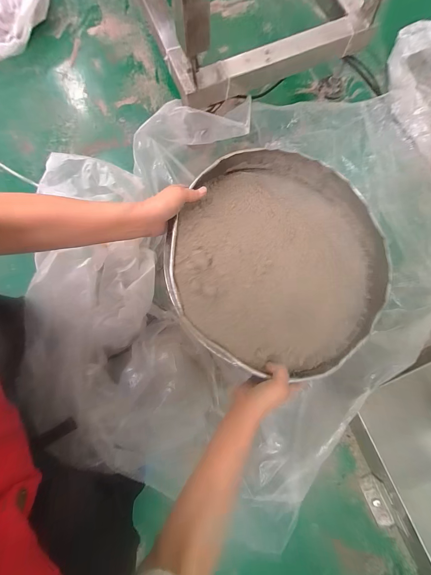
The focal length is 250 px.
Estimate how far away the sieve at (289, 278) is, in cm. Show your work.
Opposite edges: (263, 148), (263, 377)
True span ≈ 40.9 cm
Apparent span = 377 − 148 = 229 px
Distance = focal length × true span ÷ apparent span = 250 × 40.9 ÷ 229 = 44.7 cm
